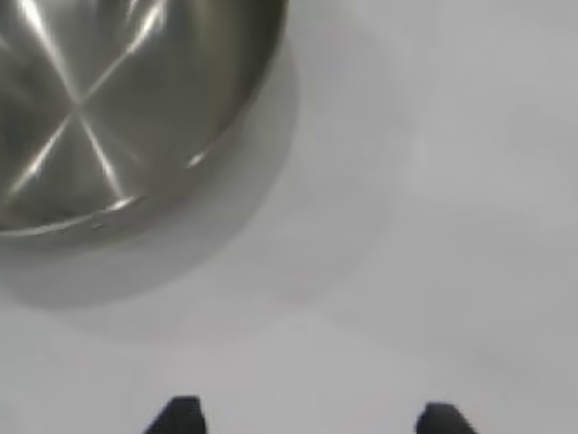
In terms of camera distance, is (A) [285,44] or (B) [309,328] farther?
(A) [285,44]

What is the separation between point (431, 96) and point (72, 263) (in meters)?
0.180

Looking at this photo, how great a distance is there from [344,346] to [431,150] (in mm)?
102

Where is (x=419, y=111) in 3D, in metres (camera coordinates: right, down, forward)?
(0.061, -0.049, 0.414)

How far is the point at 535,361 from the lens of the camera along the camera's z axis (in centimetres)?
35.7

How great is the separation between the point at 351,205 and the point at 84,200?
0.391 ft

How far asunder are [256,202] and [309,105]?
57 millimetres

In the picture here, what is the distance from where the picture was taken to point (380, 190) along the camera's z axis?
39.7 cm

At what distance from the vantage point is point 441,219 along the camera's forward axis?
388 mm

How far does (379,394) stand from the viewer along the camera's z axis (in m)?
0.355

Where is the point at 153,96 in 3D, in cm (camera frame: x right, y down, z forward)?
(-6.4, -5.7, 42.3)

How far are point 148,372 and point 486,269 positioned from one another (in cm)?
14.8

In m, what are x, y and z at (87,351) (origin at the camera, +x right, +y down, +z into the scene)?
(-0.083, 0.056, 0.370)

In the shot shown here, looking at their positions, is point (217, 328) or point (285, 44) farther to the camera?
point (285, 44)

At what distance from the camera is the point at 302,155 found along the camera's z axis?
1.336ft

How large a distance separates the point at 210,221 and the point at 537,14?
0.191 metres

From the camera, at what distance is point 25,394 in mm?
363

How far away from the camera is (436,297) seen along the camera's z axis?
1.222 feet

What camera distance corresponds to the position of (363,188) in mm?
398

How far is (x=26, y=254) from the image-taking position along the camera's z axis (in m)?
0.391

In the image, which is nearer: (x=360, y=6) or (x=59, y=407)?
(x=59, y=407)
